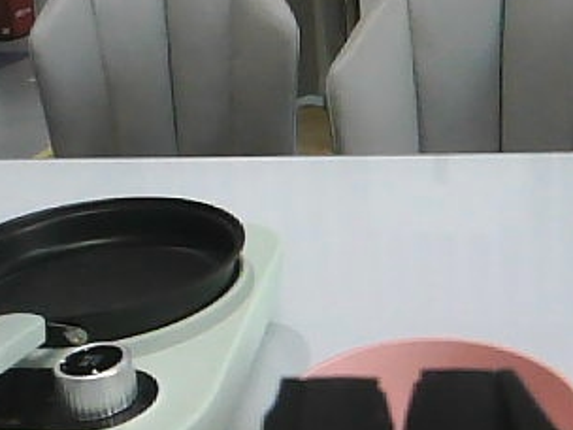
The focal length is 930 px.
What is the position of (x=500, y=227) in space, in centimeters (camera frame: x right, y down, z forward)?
(16.8, 1.0, 71.9)

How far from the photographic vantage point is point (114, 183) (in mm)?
893

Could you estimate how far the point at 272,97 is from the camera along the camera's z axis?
1.761 metres

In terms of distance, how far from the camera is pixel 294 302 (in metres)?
0.621

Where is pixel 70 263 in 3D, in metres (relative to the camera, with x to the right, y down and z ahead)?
(-0.127, 0.028, 0.569)

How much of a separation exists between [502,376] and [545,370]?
1.007 ft

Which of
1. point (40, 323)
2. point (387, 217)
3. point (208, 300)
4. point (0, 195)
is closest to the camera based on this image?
point (40, 323)

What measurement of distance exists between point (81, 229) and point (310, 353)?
163mm

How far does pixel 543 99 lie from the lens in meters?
1.299

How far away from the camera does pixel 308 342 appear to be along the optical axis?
0.566m

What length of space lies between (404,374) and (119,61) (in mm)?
1479

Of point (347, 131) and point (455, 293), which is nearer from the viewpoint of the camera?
point (455, 293)

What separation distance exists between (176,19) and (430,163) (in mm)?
1057

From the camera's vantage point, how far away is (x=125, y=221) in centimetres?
59.6

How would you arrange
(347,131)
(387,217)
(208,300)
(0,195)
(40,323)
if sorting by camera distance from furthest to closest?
1. (347,131)
2. (0,195)
3. (387,217)
4. (208,300)
5. (40,323)

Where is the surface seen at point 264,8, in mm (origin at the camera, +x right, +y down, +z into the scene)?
(-40, -385, 1732)

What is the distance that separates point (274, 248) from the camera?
0.563m

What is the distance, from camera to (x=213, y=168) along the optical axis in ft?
3.002

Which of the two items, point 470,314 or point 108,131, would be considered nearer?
point 470,314

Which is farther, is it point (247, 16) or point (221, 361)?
point (247, 16)

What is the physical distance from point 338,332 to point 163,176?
1.246 feet

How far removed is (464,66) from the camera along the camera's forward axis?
133.4 centimetres

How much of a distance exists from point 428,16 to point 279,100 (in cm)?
48.3
